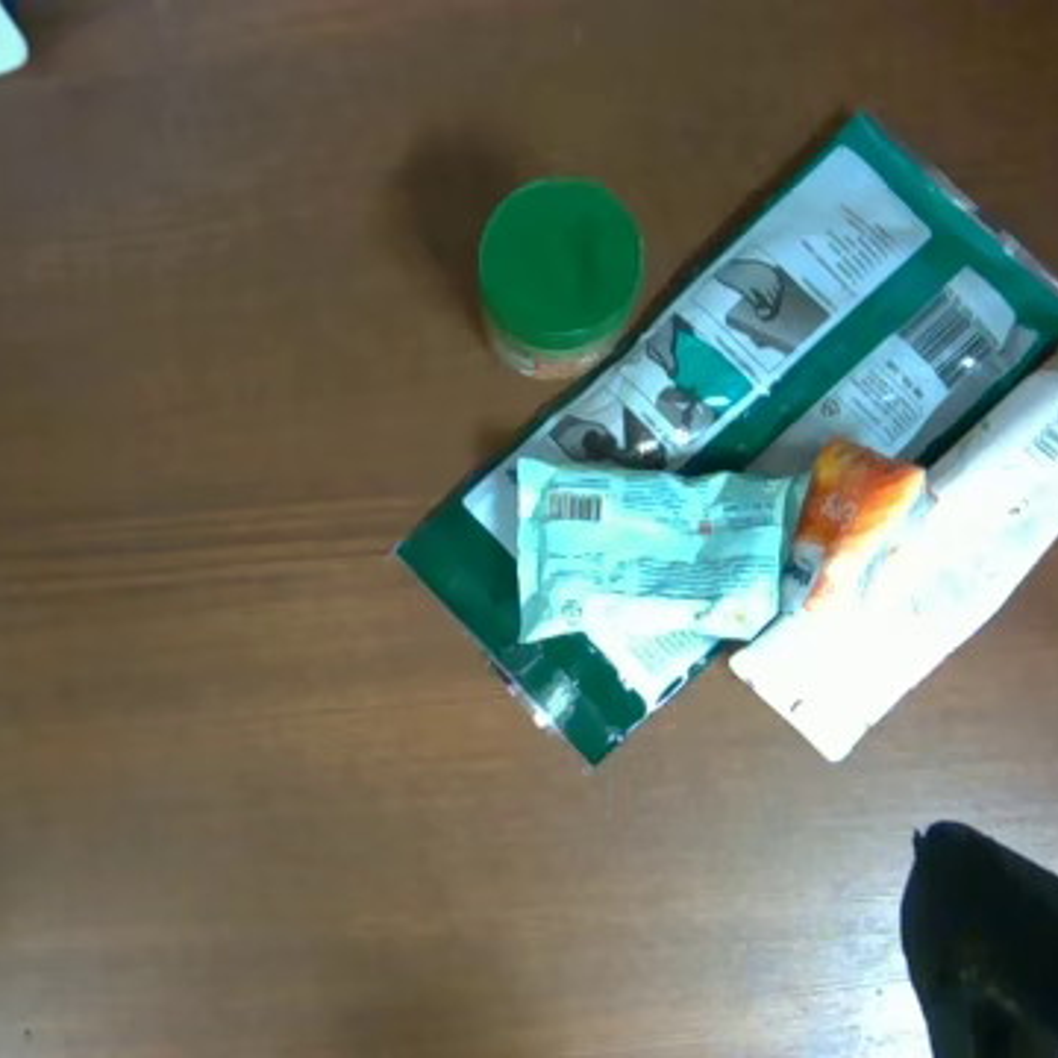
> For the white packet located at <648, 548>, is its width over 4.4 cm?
Yes.
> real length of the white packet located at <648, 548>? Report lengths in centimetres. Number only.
11.1
